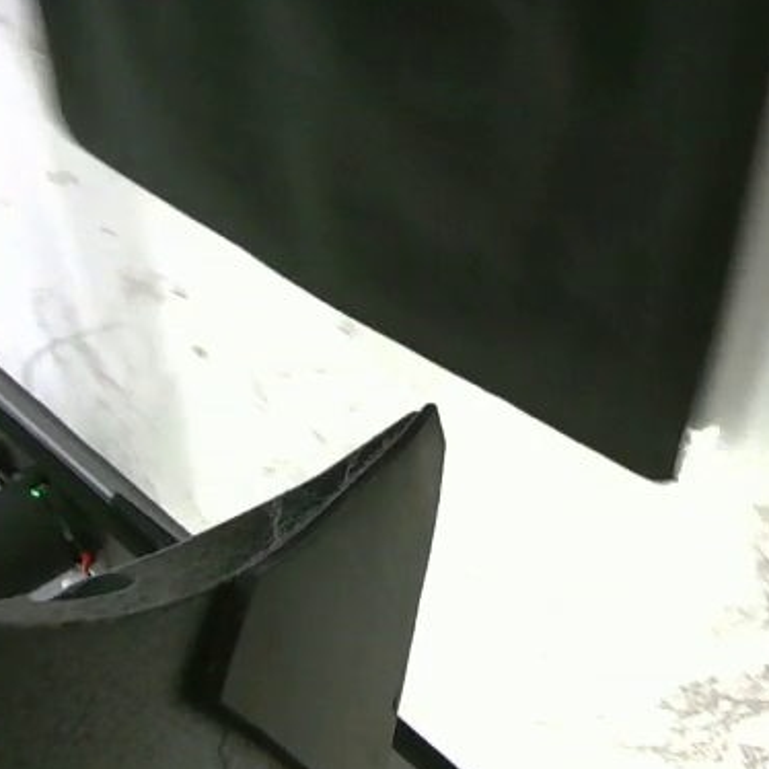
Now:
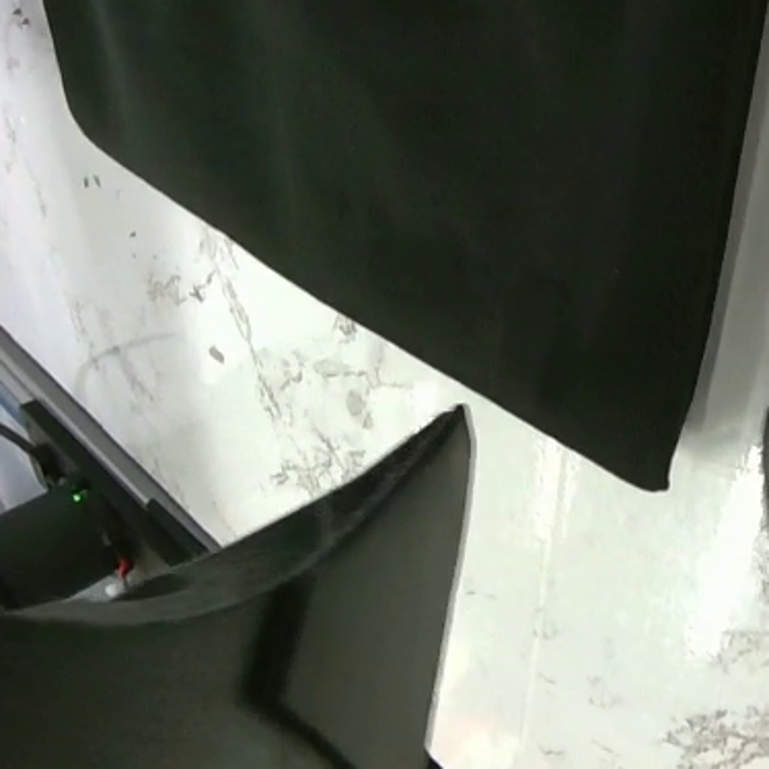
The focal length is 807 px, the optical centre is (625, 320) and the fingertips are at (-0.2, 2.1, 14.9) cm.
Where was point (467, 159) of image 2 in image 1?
[487, 181]
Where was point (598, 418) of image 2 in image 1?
[610, 415]
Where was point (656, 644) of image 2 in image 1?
[653, 620]
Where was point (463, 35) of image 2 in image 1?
[489, 69]
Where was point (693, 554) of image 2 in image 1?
[694, 536]
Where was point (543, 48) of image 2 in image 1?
[569, 85]
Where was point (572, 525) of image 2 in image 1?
[576, 510]
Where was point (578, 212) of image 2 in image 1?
[598, 232]
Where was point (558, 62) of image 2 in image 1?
[583, 99]
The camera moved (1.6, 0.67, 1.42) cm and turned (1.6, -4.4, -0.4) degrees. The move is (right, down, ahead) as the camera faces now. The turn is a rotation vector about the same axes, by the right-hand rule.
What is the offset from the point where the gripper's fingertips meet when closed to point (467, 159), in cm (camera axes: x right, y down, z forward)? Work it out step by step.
In image 1: (487, 181)
Lens distortion: small
Without the rotation = (487, 181) rotated by (-1.6, 4.4, 0.4) degrees = (551, 205)
Parallax in x = 551 - 467 = 84 px
Pixels from centre = 551 - 625 = -74 px
Depth = (focal length × move right - pixels from centre × move ahead) / parallax = (807 × 1.6 - (-74) × 1.42) / 84 = (1291.2 - (-105.08)) / 84 = 1396.28 / 84 = 16.6 cm
Right of the camera = (x - centre x) × depth / focal length = (467 - 625) × 16.6 / 807 = -3.3 cm
Down from the camera = (y - centre y) × depth / focal length = (159 - 320) × 16.6 / 807 = -3.3 cm
From the fingertips = (right, down, depth) - fingertips = (-3.3, -3.3, 16.6) - (-0.2, 2.1, 14.9) = (-3.1, -5.4, 1.7) cm
Would the fingertips close on that exact spot? no
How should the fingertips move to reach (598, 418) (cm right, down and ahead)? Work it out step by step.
In image 1: (610, 415)
Lens distortion: small
Without the rotation = (610, 415) rotated by (-1.6, 4.4, 0.4) degrees = (671, 438)
Parallax in x = 671 - 598 = 73 px
Pixels from centre = 671 - 625 = 46 px
Depth = (focal length × move right - pixels from centre × move ahead) / parallax = (807 × 1.6 - 46 × 1.42) / 73 = (1291.2 - 65.32) / 73 = 1225.88 / 73 = 16.8 cm
Right of the camera = (x - centre x) × depth / focal length = (598 - 625) × 16.8 / 807 = -0.6 cm
Down from the camera = (y - centre y) × depth / focal length = (418 - 320) × 16.8 / 807 = 2.0 cm
From the fingertips = (right, down, depth) - fingertips = (-0.6, 2.0, 16.8) - (-0.2, 2.1, 14.9) = (-0.4, -0.1, 1.9) cm
Would the fingertips close on that exact spot? maybe
